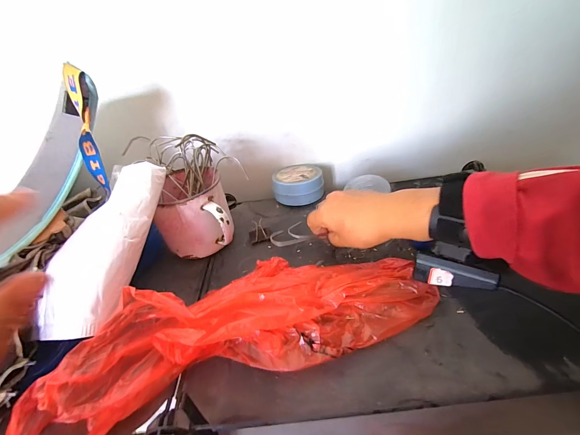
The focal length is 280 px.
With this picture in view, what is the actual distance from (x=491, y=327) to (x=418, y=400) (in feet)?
0.374

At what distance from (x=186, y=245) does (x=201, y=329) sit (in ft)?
0.547

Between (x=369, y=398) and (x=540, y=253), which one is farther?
(x=369, y=398)

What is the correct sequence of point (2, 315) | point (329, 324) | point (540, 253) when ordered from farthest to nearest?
point (329, 324) > point (540, 253) > point (2, 315)

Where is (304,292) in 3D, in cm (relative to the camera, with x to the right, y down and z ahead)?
(1.5, 8.1, 30.2)

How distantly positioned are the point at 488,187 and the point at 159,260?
0.429 m

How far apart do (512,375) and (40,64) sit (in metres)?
0.731

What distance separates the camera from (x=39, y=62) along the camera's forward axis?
0.443m

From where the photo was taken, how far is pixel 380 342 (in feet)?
0.937

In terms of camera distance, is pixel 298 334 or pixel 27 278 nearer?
pixel 27 278

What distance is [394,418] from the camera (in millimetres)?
351

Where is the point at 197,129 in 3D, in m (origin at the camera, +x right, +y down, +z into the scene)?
(-0.170, -0.161, 0.511)

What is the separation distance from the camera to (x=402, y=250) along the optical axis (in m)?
0.394

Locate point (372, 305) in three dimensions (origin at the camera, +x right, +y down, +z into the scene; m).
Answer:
(0.091, 0.097, 0.310)

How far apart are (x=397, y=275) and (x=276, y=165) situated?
313 millimetres

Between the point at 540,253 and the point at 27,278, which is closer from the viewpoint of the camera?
the point at 27,278

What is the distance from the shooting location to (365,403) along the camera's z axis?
239 millimetres

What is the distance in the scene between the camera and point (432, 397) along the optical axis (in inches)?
9.36

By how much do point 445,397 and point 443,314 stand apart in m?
0.090

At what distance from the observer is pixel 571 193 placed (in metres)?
0.183

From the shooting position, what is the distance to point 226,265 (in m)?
0.392

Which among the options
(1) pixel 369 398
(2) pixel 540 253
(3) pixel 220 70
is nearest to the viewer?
(2) pixel 540 253

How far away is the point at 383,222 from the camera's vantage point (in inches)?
11.59
